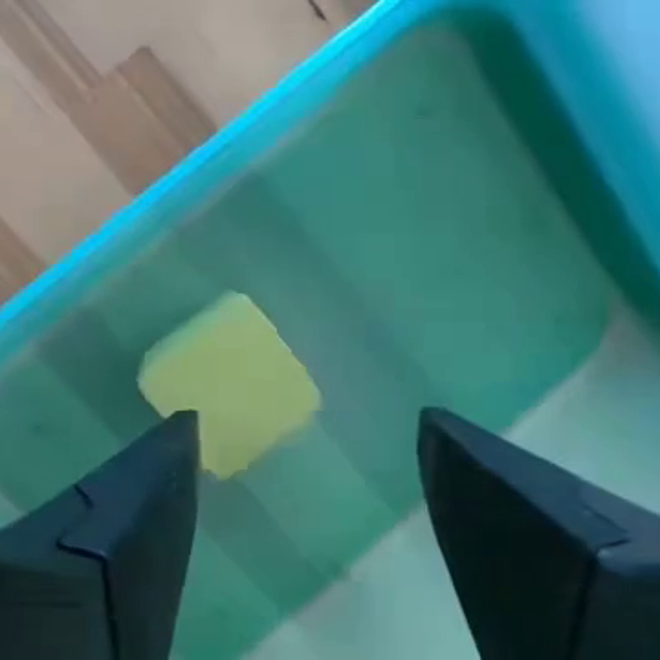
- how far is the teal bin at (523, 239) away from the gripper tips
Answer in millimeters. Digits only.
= 101
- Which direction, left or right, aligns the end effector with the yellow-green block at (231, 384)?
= left
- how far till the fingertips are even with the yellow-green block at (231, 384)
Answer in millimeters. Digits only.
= 20
